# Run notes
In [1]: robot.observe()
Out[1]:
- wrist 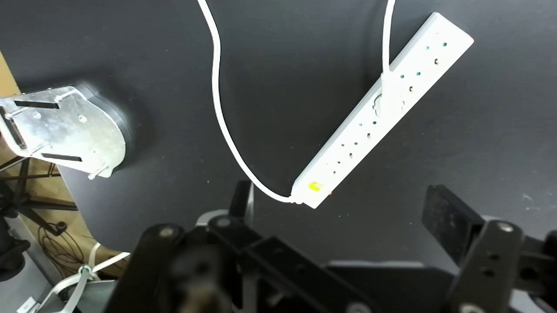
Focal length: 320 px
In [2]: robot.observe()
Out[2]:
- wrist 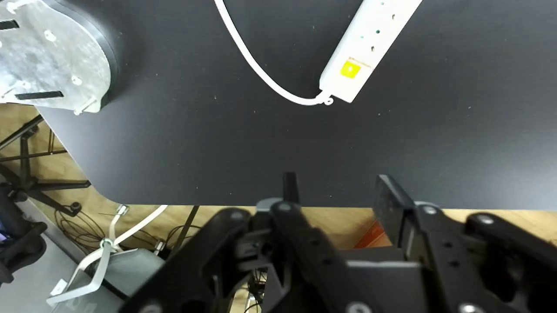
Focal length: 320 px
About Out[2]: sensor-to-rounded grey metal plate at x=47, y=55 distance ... 48.2 cm
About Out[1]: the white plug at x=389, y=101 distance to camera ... 41.0 cm
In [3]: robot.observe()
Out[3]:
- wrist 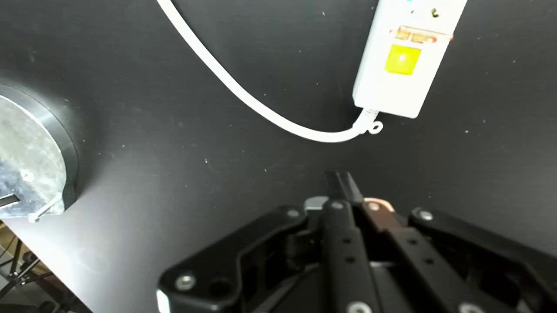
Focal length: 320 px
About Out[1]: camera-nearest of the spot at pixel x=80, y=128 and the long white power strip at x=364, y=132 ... the long white power strip at x=364, y=132
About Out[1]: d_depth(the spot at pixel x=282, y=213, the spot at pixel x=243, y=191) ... 46.0 cm
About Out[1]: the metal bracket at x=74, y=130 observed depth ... 58.8 cm
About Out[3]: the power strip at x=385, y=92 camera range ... 23.9 cm
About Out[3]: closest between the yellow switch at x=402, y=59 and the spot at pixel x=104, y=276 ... the yellow switch at x=402, y=59
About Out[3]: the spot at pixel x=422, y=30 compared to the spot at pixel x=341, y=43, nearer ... the spot at pixel x=422, y=30
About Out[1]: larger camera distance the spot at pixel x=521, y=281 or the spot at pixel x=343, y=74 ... the spot at pixel x=343, y=74
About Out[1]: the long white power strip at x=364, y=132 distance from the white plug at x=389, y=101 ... 6.1 cm
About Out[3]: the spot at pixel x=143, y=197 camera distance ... 38.8 cm
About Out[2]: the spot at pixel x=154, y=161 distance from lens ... 62.1 cm
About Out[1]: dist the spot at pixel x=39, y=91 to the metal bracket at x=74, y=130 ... 9.2 cm
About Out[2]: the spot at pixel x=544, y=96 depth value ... 42.1 cm
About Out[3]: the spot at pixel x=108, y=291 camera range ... 50.4 cm
